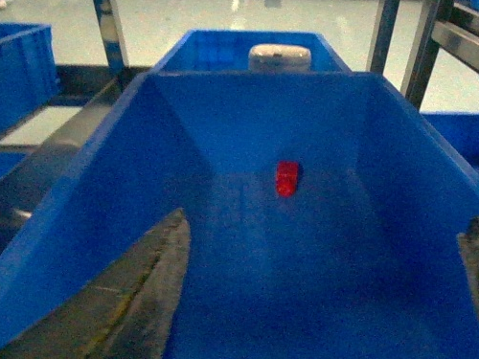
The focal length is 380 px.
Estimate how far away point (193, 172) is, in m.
0.614
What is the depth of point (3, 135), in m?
0.770
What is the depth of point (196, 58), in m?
0.969
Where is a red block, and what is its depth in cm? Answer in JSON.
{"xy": [287, 178], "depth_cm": 58.0}
